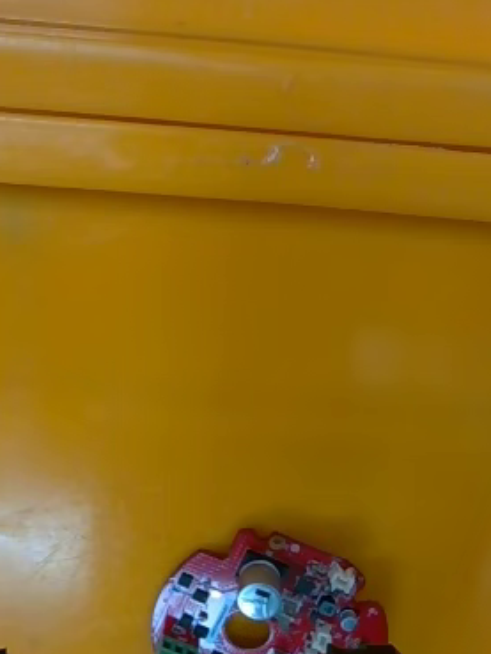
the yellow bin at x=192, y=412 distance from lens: 24.7 cm.
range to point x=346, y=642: 26.9 cm.
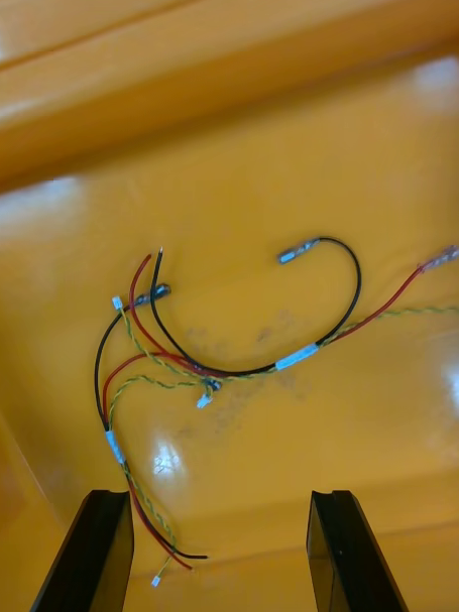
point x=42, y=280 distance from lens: 20.1 cm.
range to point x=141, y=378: 21.7 cm.
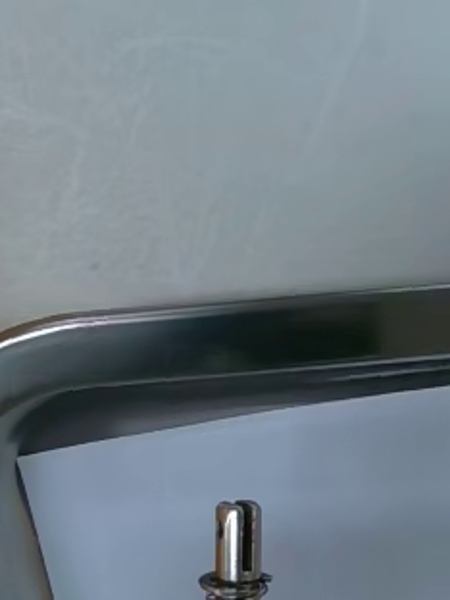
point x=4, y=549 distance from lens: 14.6 cm.
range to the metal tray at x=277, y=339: 12.6 cm.
